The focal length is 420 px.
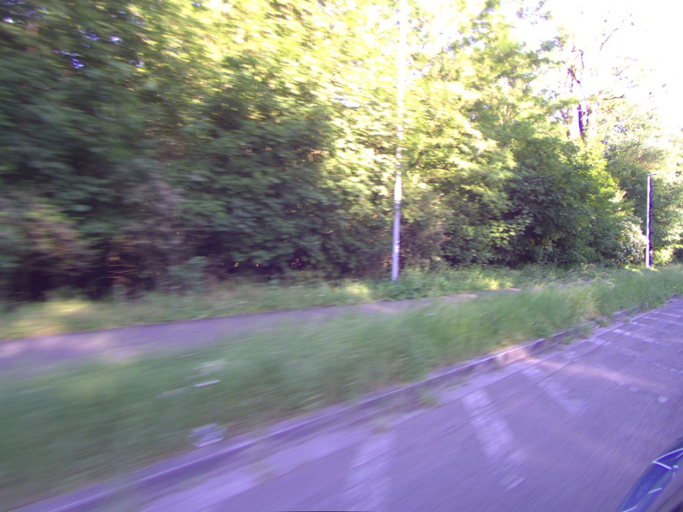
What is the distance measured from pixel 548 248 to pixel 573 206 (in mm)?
2780

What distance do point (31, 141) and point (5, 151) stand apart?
45cm

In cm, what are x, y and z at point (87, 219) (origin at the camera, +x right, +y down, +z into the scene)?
(-461, -64, 751)

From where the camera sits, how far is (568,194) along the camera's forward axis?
1756 centimetres

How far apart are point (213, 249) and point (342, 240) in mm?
3492

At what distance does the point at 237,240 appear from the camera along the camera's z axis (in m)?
9.74

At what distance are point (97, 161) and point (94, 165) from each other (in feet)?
0.46

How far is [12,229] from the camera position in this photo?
6211 millimetres

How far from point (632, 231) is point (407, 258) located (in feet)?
78.4

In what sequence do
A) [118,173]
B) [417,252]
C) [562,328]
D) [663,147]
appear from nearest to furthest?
[118,173], [562,328], [417,252], [663,147]

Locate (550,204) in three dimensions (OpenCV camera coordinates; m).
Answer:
(9.00, -2.14, 18.60)

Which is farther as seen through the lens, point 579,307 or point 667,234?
point 667,234

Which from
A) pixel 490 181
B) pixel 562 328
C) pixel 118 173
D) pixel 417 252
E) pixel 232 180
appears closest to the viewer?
pixel 118 173

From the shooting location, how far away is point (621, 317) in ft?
35.3

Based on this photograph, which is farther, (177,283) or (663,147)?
(663,147)

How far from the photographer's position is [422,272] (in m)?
15.4

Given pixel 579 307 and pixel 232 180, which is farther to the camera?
pixel 579 307

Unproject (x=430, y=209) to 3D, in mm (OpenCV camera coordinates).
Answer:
(2889, -1468, 13963)

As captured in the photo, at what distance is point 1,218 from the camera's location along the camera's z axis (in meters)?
6.75

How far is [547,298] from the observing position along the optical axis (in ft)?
27.4

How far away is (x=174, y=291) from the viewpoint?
797 centimetres

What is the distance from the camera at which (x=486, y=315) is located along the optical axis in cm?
655

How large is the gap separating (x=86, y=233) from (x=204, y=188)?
2470 millimetres
